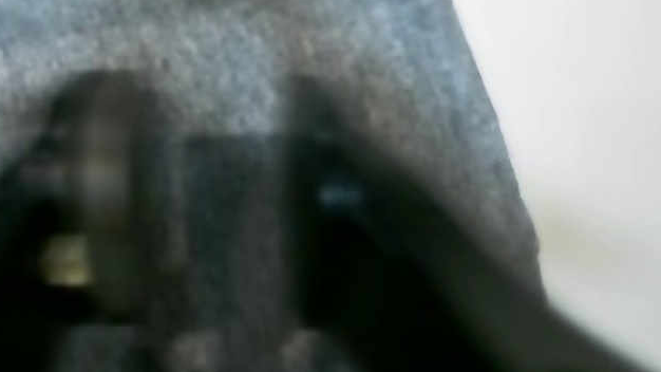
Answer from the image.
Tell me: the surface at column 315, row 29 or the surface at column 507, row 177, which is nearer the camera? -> the surface at column 315, row 29
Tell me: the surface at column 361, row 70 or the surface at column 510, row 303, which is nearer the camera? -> the surface at column 510, row 303
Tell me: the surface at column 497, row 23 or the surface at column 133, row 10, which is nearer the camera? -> the surface at column 133, row 10
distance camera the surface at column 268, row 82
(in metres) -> 0.114 m
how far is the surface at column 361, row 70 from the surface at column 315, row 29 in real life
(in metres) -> 0.012 m
